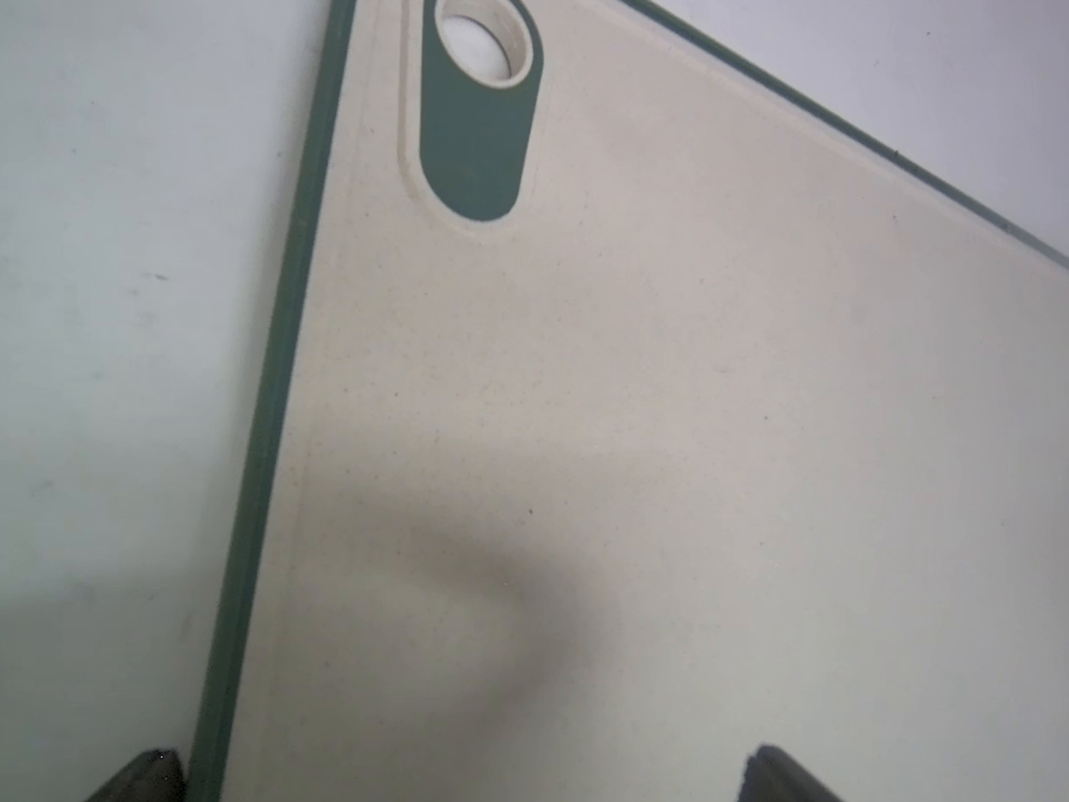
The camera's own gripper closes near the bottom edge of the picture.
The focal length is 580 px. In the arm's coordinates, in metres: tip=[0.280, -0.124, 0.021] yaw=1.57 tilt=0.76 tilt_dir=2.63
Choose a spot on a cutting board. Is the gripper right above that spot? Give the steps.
Cutting board: at (717, 466)
Where the gripper would land: (442, 754)
Offset right in the image ≈ 0.075 m
Offset up in the image ≈ 0.054 m
Image right, in the arm's axes = (cos(yaw), sin(yaw)) = (cos(1.57), sin(1.57)) = (0.001, 1.000)
Image up, in the arm's axes = (-sin(yaw), cos(yaw)) = (-1.000, 0.001)
Move = offset right × image right + offset up × image up = 0.075 × (0.001, 1.000) + 0.054 × (-1.000, 0.001) = (-0.054, 0.075) m
New position = tip + move = (0.280, -0.124) + (-0.054, 0.075) = (0.226, -0.049) m
Distance to move = √((-0.054)² + 0.075²) = 0.092 m
Lined up (within 0.02 m)? 0.092 ≥ 0.02, so no
